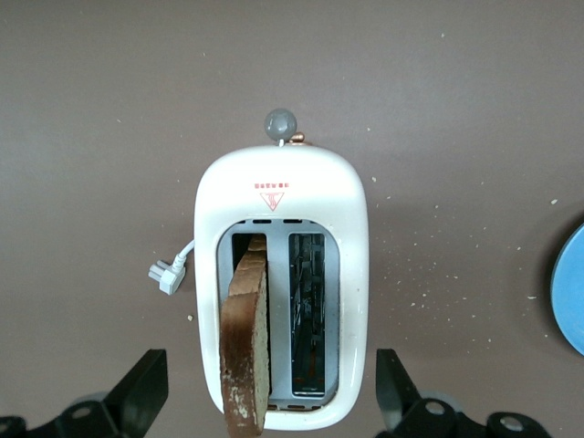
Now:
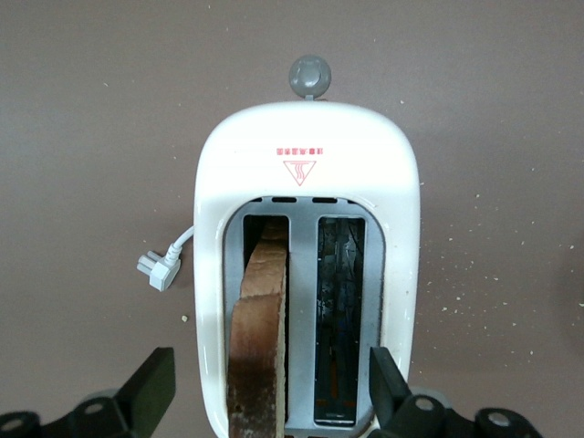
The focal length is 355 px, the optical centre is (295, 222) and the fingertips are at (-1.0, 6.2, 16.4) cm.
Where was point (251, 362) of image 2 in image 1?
[235, 340]
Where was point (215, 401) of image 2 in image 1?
[212, 370]
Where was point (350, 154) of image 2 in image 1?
[310, 186]
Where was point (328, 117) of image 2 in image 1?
[293, 158]
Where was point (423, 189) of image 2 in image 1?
[390, 203]
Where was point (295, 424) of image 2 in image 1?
[277, 396]
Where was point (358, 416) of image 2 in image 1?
[326, 388]
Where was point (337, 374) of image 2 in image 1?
[315, 358]
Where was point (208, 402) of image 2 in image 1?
[207, 371]
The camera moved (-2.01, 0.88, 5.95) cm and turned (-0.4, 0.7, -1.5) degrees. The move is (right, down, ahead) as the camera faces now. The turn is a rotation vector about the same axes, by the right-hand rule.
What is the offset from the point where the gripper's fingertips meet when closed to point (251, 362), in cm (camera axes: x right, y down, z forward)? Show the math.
In image 1: (235, 340)
Lens distortion: small
Corrected for the turn = (235, 340) rotated by (0.4, -0.7, 1.5) degrees = (228, 336)
Parallax in y = 336 − 362 = -26 px
Pixels from centre = 336 − 222 = 114 px
Depth = (focal length × move down − pixels from centre × move ahead) ÷ parallax = (355 × 0.88 − 114 × 5.95) ÷ (-26) = (312.4 − 678.3) ÷ (-26) = -365.9 ÷ (-26) = 14.1 cm
Right of the camera = (x − centre x) × depth ÷ focal length = (251 − 295) × 14.1 ÷ 355 = -1.7 cm
Down from the camera = (y − centre y) × depth ÷ focal length = (362 − 222) × 14.1 ÷ 355 = 5.6 cm
Offset = (right, down, depth) − fingertips = (-1.7, 5.6, 14.1) − (-1.0, 6.2, 16.4) = (-0.7, -0.6, -2.3) cm
Between the fingers? yes
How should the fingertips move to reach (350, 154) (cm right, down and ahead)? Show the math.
In image 1: (310, 186)
Lens distortion: small
Corrected for the turn = (310, 186) rotated by (0.4, -0.7, 1.5) degrees = (307, 184)
Parallax in x = 307 − 350 = -43 px
Pixels from centre = 307 − 295 = 12 px
Depth = (focal length × move right − pixels from centre × move ahead) ÷ parallax = (355 × (-2.01) − 12 × 5.95) ÷ (-43) = (-713.55 − 71.4) ÷ (-43) = -784.95 ÷ (-43) = 18.3 cm
Right of the camera = (x − centre x) × depth ÷ focal length = (350 − 295) × 18.3 ÷ 355 = 2.8 cm
Down from the camera = (y − centre y) × depth ÷ focal length = (154 − 222) × 18.3 ÷ 355 = -3.5 cm
Offset = (right, down, depth) − fingertips = (2.8, -3.5, 18.3) − (-1.0, 6.2, 16.4) = (3.8, -9.7, 1.9) cm
Between the fingers? no
